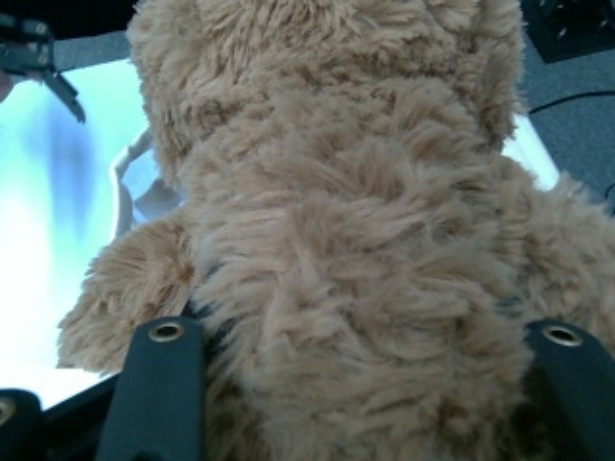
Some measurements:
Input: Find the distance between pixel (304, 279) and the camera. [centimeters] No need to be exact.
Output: Roughly 7 centimeters
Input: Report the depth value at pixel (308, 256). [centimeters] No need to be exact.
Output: Roughly 7 centimeters
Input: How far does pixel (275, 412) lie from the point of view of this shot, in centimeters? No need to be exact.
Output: Roughly 7 centimeters
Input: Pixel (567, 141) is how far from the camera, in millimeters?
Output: Roughly 1224 millimeters
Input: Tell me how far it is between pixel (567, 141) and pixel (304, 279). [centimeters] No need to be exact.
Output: Roughly 140 centimeters
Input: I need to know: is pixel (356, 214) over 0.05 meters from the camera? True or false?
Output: True
